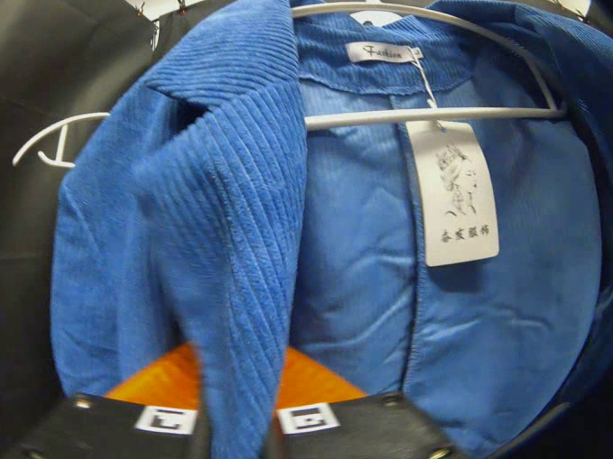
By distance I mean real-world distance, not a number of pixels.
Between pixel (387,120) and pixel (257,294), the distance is 107 millimeters.
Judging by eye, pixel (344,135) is 137 millimeters from the camera.
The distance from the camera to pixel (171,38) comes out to 748 millimeters.
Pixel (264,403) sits 75 millimeters from the camera.
